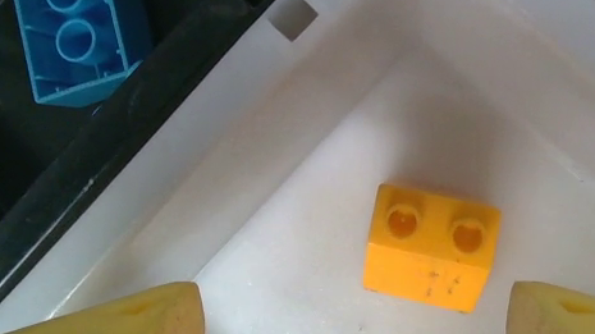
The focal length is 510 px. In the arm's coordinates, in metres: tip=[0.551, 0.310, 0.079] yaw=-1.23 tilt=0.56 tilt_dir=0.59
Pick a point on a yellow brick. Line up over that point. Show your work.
Yellow brick: at (431, 245)
Going straight down, the gripper lands at: (380, 262)
Offset right in the picture ≈ 0.013 m
Offset up in the picture ≈ 0.005 m
Picture right, in the arm's axes = (cos(yaw), sin(yaw)) = (cos(-1.23), sin(-1.23)) = (0.334, -0.942)
Picture up, in the arm's axes = (-sin(yaw), cos(yaw)) = (0.942, 0.334)
Move = offset right * picture right + offset up * picture up = 0.013 * (0.334, -0.942) + 0.005 * (0.942, 0.334) = (0.009, -0.011) m
Goal = tip + move = (0.551, 0.310) + (0.009, -0.011) = (0.560, 0.299) m
Distance to move = sqrt(0.009^2 + (-0.011)^2) = 0.014 m
Lined up before moving (within 0.02 m)? 0.014 < 0.02, so yes
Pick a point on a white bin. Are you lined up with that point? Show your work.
White bin: at (453, 67)
Going straight down, the gripper lands at: (380, 262)
Offset right in the picture ≈ 0.022 m
Offset up in the picture ≈ 0.056 m
Picture right, in the arm's axes = (cos(yaw), sin(yaw)) = (cos(-1.23), sin(-1.23)) = (0.334, -0.942)
Picture up, in the arm's axes = (-sin(yaw), cos(yaw)) = (0.942, 0.334)
Move = offset right * picture right + offset up * picture up = 0.022 * (0.334, -0.942) + 0.056 * (0.942, 0.334) = (0.060, -0.002) m
Goal = tip + move = (0.551, 0.310) + (0.060, -0.002) = (0.611, 0.308) m
Distance to move = sqrt(0.060^2 + (-0.002)^2) = 0.060 m
Lined up (within 0.02 m)? 0.060 >= 0.02, so no
